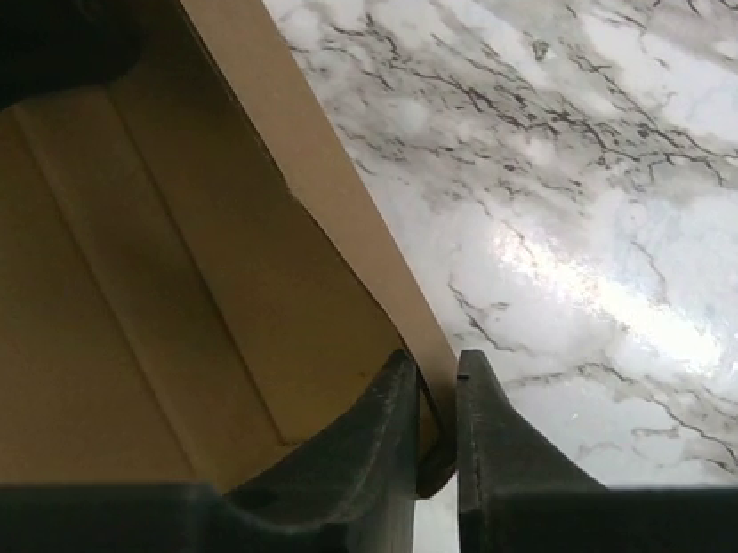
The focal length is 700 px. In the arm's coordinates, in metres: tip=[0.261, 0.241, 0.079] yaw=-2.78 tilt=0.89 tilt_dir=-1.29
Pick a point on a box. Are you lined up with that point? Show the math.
Box: at (152, 276)
Where the gripper would land if it went straight down: (438, 368)
Offset right in the image: about -0.078 m
Offset up in the image: about 0.021 m
Image right, in the arm's axes = (cos(yaw), sin(yaw)) = (cos(-2.78), sin(-2.78)) = (-0.935, -0.354)
Image up, in the arm's axes = (-sin(yaw), cos(yaw)) = (0.354, -0.935)
Move = offset right * image right + offset up * image up = -0.078 * (-0.935, -0.354) + 0.021 * (0.354, -0.935) = (0.080, 0.008) m
Target = tip + move = (0.261, 0.241) + (0.080, 0.008) = (0.341, 0.249) m
Length of the move = sqrt(0.080^2 + 0.008^2) = 0.080 m
Lined up (within 0.02 m)? 0.080 >= 0.02, so no
